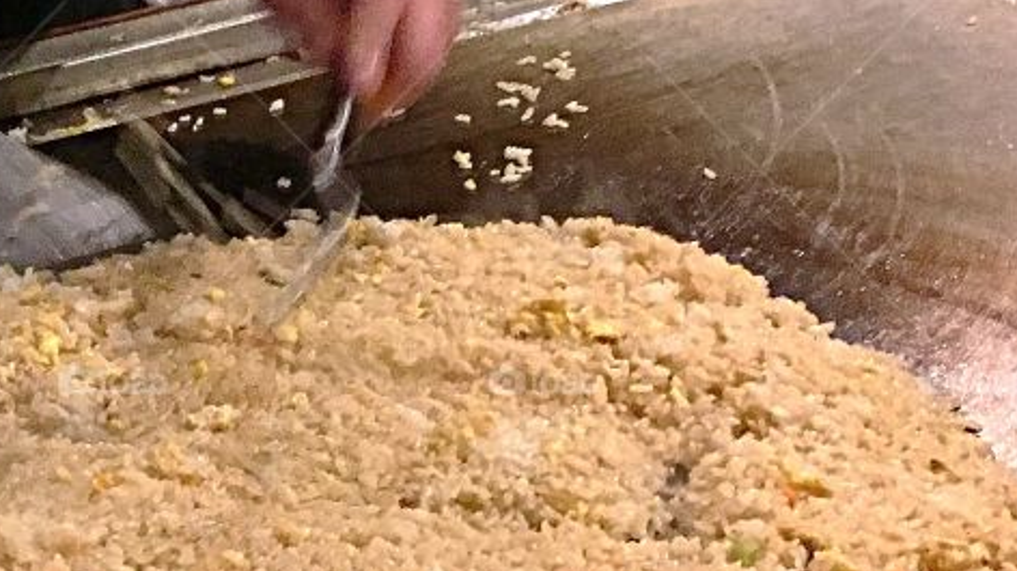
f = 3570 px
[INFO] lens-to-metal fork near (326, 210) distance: 169 cm
